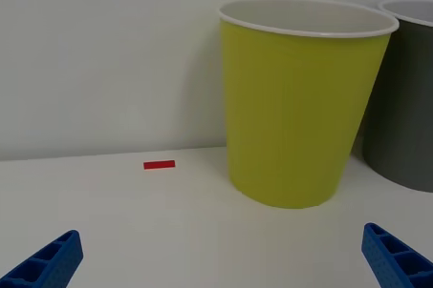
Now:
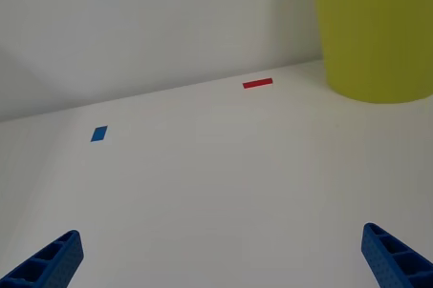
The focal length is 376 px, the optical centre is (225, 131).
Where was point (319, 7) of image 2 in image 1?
[227, 105]
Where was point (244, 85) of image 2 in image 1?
[144, 165]
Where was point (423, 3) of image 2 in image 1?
[320, 124]
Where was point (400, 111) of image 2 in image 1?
[294, 217]
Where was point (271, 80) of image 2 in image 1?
[174, 163]
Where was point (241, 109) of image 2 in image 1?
[137, 194]
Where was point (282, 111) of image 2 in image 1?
[179, 203]
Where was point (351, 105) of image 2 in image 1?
[248, 204]
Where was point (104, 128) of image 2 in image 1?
out of view
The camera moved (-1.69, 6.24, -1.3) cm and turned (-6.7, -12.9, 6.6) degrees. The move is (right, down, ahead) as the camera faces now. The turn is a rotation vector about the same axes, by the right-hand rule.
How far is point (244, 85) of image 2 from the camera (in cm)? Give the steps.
Same point in image 1: (144, 165)
Lens distortion: small
Without the rotation = (144, 165) rotated by (6.7, 12.9, -6.6) degrees = (232, 125)
Parallax in y = 125 − 85 = 40 px
Pixels from centre = 125 − 131 = -6 px
Depth = (focal length × move down − pixels from centre × move ahead) ÷ parallax = (376 × 6.24 − (-6) × (-1.3)) ÷ 40 = (2346.24 − 7.8) ÷ 40 = 2338.44 ÷ 40 = 58.5 cm
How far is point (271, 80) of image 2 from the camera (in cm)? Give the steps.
Same point in image 1: (174, 163)
Lens distortion: small
Without the rotation = (174, 163) rotated by (6.7, 12.9, -6.6) degrees = (260, 120)
Parallax in y = 120 − 80 = 40 px
Pixels from centre = 120 − 131 = -11 px
Depth = (focal length × move down − pixels from centre × move ahead) ÷ parallax = (376 × 6.24 − (-11) × (-1.3)) ÷ 40 = (2346.24 − 14.3) ÷ 40 = 2331.94 ÷ 40 = 58.3 cm
